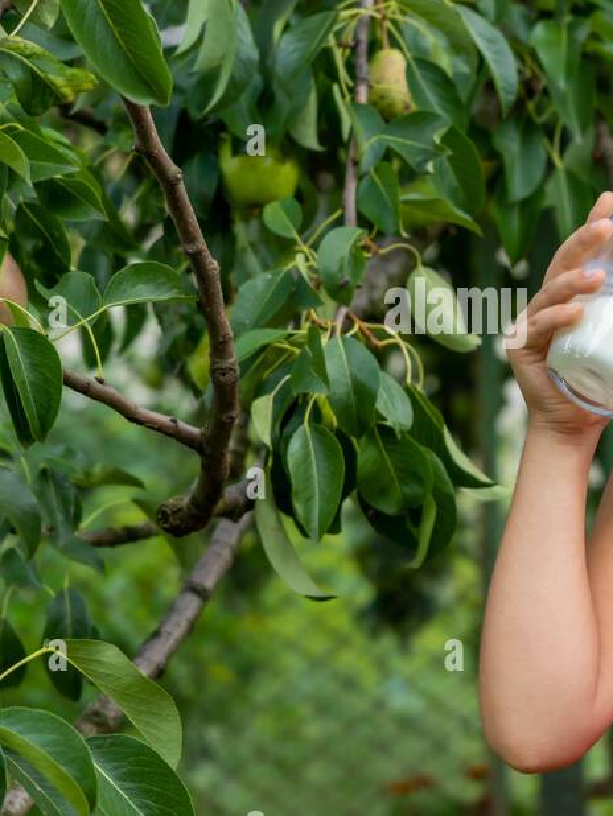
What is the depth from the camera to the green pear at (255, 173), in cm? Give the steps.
Edges: (221, 175), (300, 175)
Actual span across the line of sight ≈ 6.8 cm
Span in pixels = 300 - 221 = 79 px
Focal length ≈ 1820 px
Depth = focal length · actual span / span in pixels = 1820 · 6.8 / 79 = 156.7 cm
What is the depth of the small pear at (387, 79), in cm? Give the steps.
Edges: (383, 47), (394, 118)
Actual span across the line of sight ≈ 6.1 cm
Span in pixels = √((394 - 383)² + (118 - 47)²) = 72 px
Depth = focal length · actual span / span in pixels = 1820 · 6.1 / 72 = 154.2 cm
